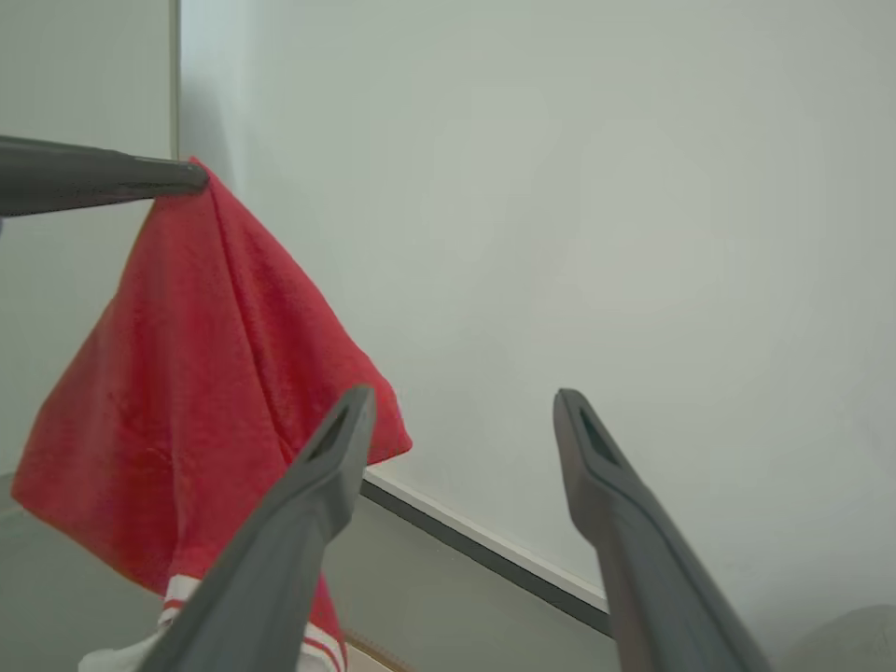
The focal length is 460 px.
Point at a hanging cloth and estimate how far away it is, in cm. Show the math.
Pixel: (201, 373)
Edges: (31, 511), (321, 295)
Size in pixels = √((321 - 31)² + (511 - 295)²) = 362 px
Physical size ≈ 14.6 cm
Depth = focal length × physical size / size in pixels = 460 × 14.6 / 362 = 18.6 cm
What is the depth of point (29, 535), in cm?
71.6
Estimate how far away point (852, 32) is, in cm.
39.8
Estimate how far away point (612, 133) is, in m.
0.528
